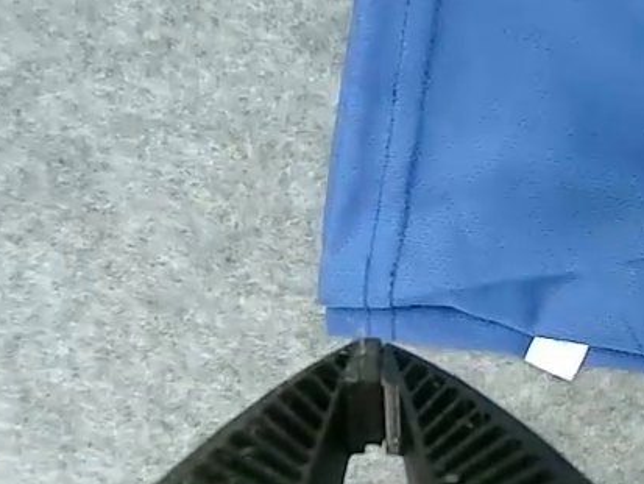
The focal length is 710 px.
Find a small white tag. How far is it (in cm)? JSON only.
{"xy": [557, 359], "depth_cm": 19.5}
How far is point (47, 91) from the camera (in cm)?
18.9
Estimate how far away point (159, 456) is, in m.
0.215
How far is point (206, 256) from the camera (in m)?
0.198
